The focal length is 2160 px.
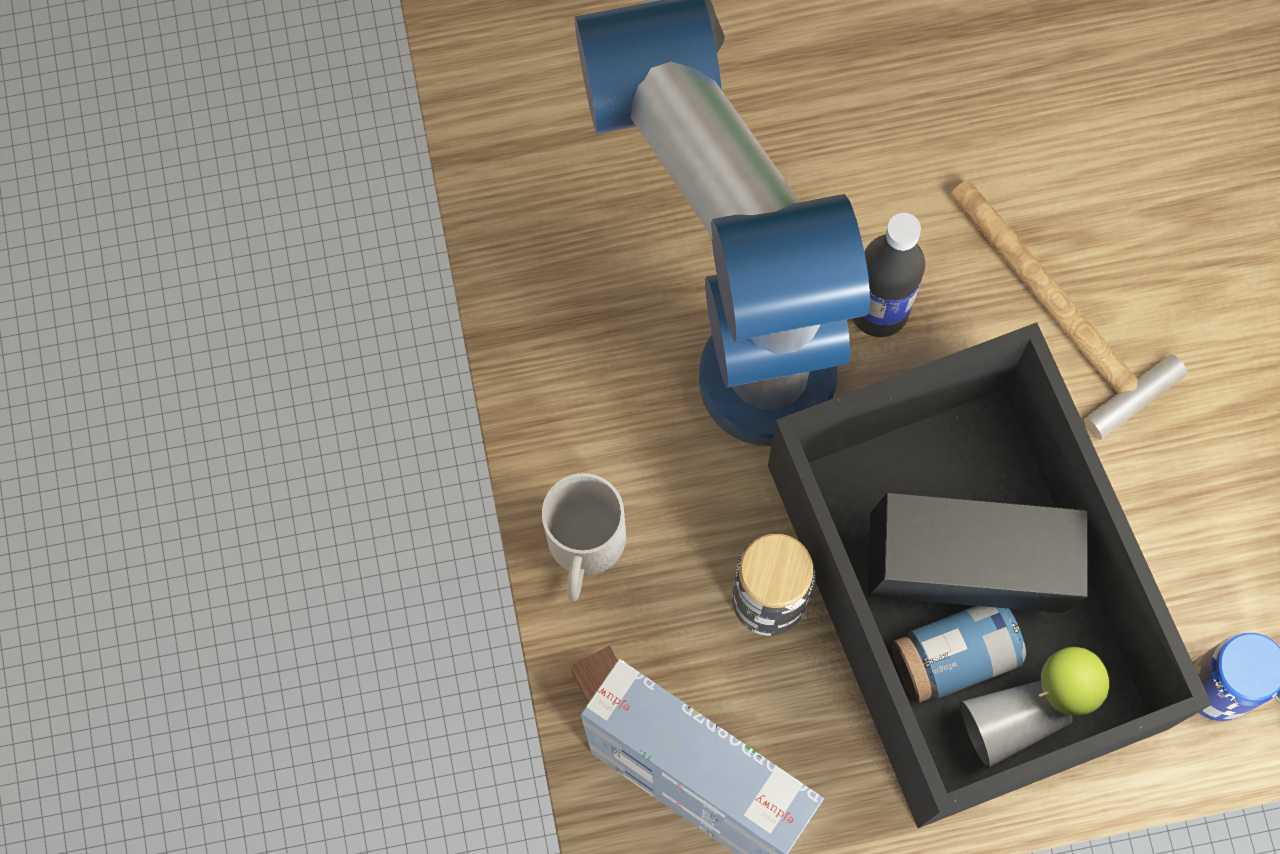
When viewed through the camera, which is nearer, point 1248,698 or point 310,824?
point 1248,698

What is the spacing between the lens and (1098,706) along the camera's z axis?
6.486 feet

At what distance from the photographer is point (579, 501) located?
2127mm

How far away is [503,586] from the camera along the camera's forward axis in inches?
117.64

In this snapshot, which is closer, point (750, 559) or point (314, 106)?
point (750, 559)

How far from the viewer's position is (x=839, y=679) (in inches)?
81.96

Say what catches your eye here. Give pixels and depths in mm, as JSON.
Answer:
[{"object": "bottle", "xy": [893, 276], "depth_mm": 2020}]

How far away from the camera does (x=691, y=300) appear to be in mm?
2185

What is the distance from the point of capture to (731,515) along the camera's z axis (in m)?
2.126

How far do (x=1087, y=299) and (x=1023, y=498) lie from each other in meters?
0.220

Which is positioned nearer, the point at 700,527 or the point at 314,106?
the point at 700,527

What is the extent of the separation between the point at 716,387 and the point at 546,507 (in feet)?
0.719

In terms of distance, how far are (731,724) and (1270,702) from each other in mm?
517

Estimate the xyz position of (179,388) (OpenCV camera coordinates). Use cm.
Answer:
(-65.4, -5.5, 306.9)

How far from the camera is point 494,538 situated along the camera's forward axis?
300.6cm

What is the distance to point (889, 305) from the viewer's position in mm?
2075

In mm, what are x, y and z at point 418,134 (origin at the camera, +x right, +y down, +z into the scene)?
(-325, -429, 3168)

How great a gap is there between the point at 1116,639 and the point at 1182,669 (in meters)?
0.172
